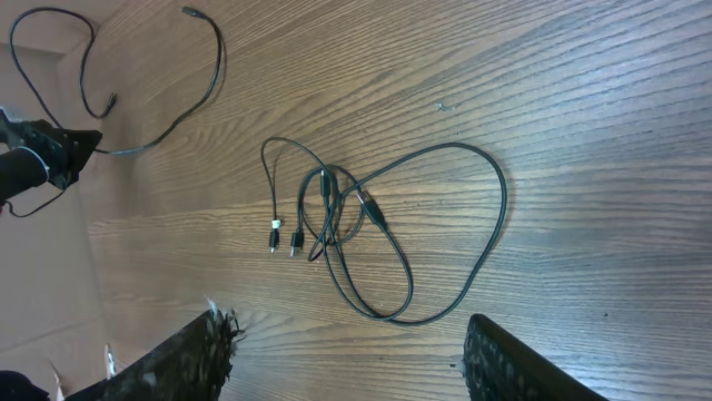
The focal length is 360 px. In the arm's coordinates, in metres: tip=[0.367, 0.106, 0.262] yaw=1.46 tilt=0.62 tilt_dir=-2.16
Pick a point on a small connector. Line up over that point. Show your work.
Small connector: at (297, 235)
Spot straight below the gripper: (516, 199)
Offset right in the picture ≈ -0.254 m
Offset up in the picture ≈ -0.069 m
Picture right, in the arm's axes = (cos(yaw), sin(yaw)) = (cos(1.46), sin(1.46)) = (0.111, 0.994)
Picture up, in the arm's axes = (-sin(yaw), cos(yaw)) = (-0.994, 0.111)
Move = offset right × picture right + offset up × picture up = -0.254 × (0.111, 0.994) + (-0.069) × (-0.994, 0.111) = (0.040, -0.260) m
Goal = tip + move = (0.367, 0.106) + (0.040, -0.260) = (0.407, -0.154) m
Length of the move = √(0.040² + (-0.260)²) = 0.263 m
Lined up before moving (within 0.02 m)? 0.263 ≥ 0.02, so no
